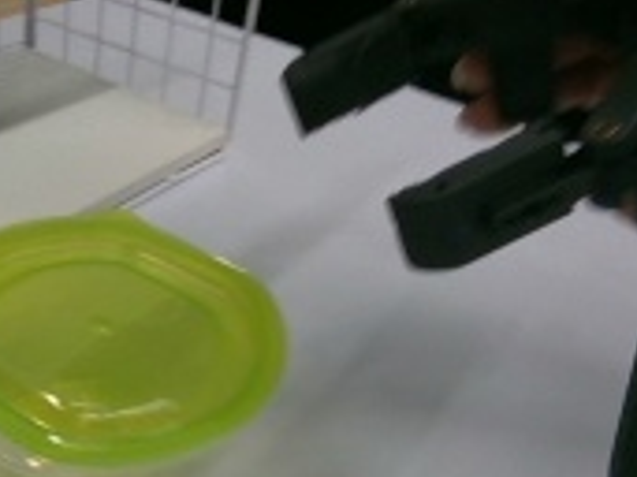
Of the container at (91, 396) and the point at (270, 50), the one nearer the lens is the container at (91, 396).
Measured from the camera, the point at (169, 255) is 25.6cm away.
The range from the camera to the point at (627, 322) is 41.2cm.
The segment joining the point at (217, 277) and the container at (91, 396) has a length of 6.4cm.
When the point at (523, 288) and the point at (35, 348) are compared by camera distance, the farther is the point at (523, 288).
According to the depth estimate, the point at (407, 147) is 52.8cm from the camera.
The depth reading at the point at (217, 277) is 25.1cm.
